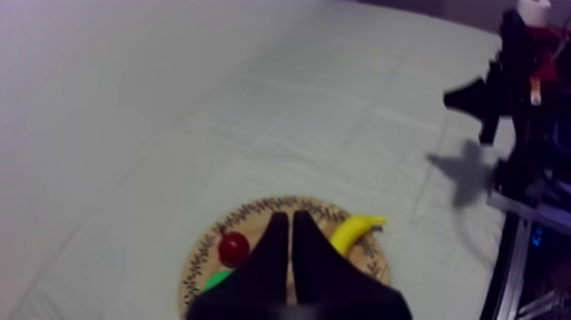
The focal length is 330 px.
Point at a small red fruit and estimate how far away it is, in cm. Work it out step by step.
Location: (233, 246)
Edge pixels: (220, 261), (245, 236)
Apparent size = √((245 - 220)² + (261 - 236)²) = 35 px
Real size ≈ 5.6 cm
Distance from the camera = focal length · real size / apparent size = 330 · 5.6 / 35 = 52.8 cm
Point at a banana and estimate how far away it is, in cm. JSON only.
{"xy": [358, 225], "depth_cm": 49.7}
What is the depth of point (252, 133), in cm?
72.6
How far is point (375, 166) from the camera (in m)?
0.607
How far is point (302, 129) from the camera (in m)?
0.709
